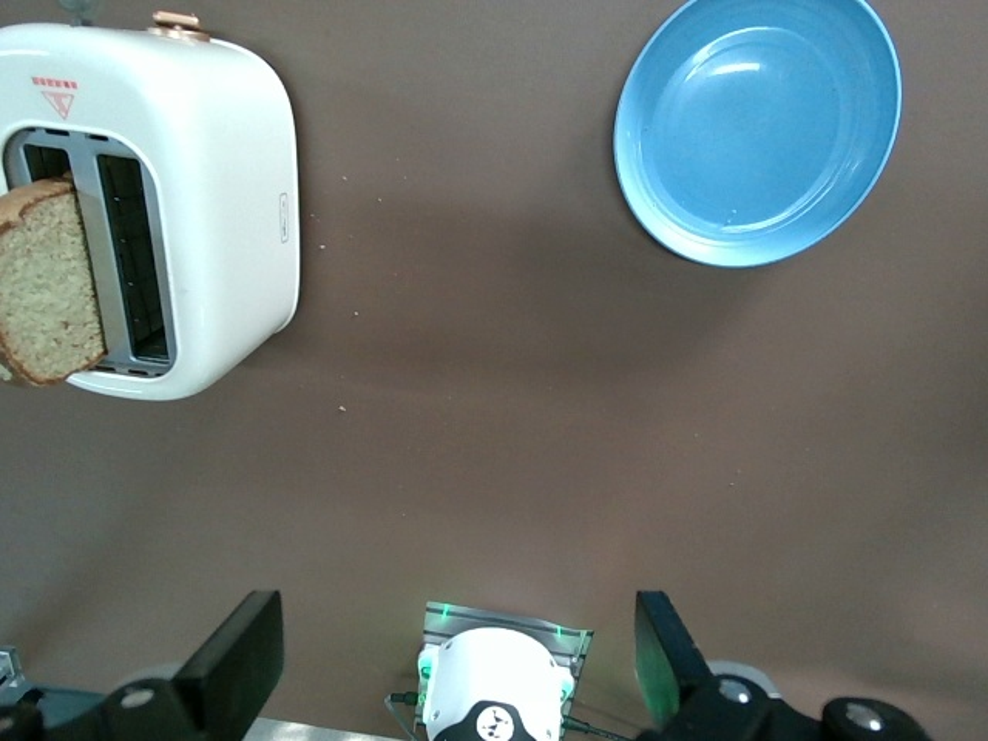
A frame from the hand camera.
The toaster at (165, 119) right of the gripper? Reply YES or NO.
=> NO
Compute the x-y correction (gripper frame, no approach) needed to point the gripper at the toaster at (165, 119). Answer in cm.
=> The in-plane displacement from the gripper axis to the toaster at (165, 119) amounts to 17.2 centimeters left and 18.8 centimeters up.
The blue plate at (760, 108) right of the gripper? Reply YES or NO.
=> YES
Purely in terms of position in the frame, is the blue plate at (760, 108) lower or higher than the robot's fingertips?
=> In the frame, the blue plate at (760, 108) appears higher than the robot's fingertips.
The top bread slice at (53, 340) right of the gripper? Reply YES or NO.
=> NO
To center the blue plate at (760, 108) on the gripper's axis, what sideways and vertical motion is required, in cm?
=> The gripper should go 20.3 centimeters right and 23.6 centimeters up.
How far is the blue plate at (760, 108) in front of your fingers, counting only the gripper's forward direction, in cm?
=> Something like 29.8 centimeters.
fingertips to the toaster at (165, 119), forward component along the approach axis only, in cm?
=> Roughly 17.7 centimeters.
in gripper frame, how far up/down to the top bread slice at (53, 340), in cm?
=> Go 6.7 centimeters up.
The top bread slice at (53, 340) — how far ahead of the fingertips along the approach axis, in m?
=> 0.189 meters.
